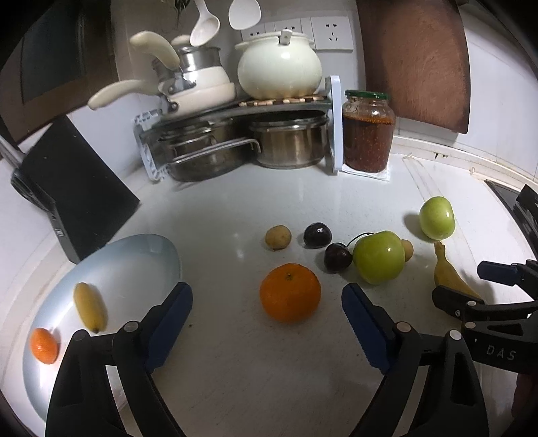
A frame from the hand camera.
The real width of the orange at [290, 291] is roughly 4.5cm.
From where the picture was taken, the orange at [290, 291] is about 13.9cm away.
